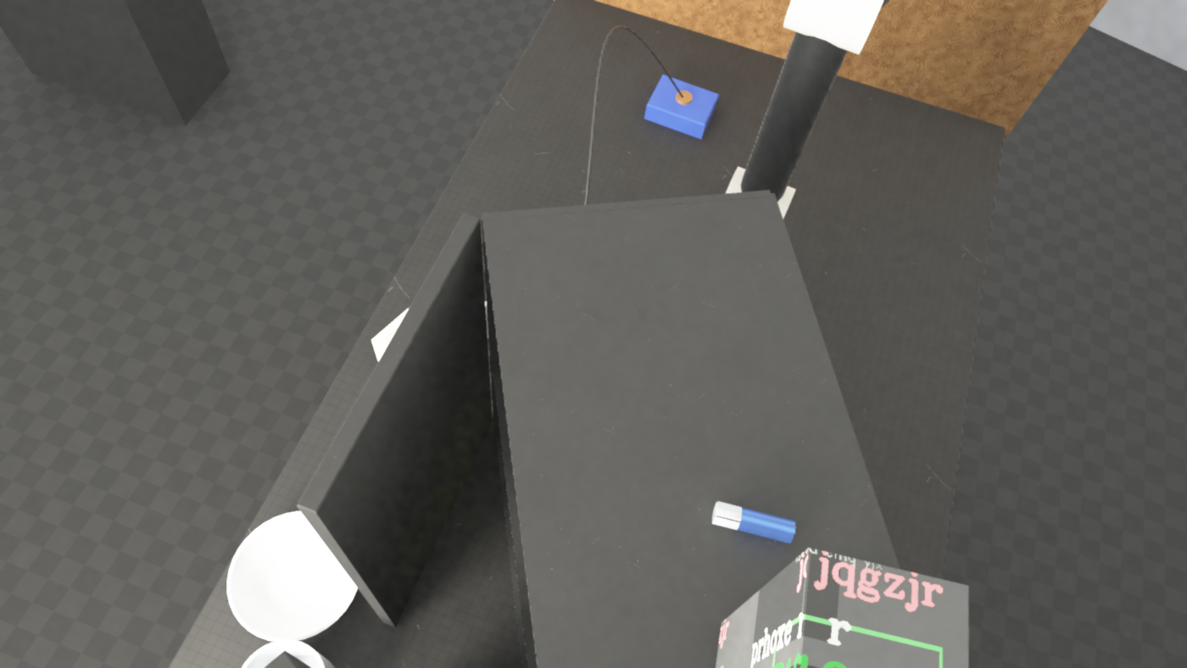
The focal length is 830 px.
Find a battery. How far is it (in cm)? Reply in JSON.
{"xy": [754, 522], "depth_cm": 51.8}
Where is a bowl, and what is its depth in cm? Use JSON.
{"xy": [287, 581], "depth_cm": 86.6}
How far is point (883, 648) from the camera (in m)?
0.333
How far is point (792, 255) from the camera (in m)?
0.638
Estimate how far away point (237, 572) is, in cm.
84.0
